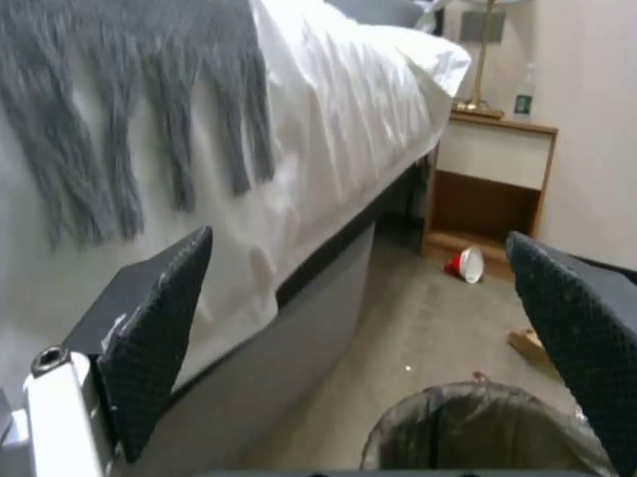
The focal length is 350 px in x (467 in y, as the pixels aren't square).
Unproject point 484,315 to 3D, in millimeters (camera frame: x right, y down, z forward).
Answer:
(478, 166, 1014)

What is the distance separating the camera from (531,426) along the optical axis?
29.4 centimetres

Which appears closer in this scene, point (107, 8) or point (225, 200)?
point (107, 8)

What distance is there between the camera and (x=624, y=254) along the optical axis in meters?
1.310

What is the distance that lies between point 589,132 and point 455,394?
1.362m

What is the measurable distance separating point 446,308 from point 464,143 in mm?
436

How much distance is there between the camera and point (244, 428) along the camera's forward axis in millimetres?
537

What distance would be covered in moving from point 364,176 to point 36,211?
497 millimetres

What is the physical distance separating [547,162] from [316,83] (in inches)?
39.29

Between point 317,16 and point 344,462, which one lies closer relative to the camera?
point 317,16

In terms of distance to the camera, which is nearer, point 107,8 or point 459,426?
point 107,8

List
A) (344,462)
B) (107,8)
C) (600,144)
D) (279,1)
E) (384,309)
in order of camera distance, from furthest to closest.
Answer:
(600,144), (384,309), (344,462), (279,1), (107,8)

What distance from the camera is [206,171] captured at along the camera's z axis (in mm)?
262

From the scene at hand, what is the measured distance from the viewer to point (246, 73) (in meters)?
0.297

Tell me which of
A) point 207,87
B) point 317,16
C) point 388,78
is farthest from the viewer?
point 388,78

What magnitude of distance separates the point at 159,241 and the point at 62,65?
0.298ft

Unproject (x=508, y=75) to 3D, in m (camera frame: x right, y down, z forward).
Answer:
(0.727, -0.470, 1.337)

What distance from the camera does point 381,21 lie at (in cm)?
115.9

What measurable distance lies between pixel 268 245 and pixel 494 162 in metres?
1.045

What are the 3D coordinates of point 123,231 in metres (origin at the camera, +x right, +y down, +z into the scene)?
(-0.113, -0.003, 0.203)

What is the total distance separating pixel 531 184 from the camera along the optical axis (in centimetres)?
112.8

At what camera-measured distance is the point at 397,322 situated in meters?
0.936

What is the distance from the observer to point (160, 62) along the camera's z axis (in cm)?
22.3
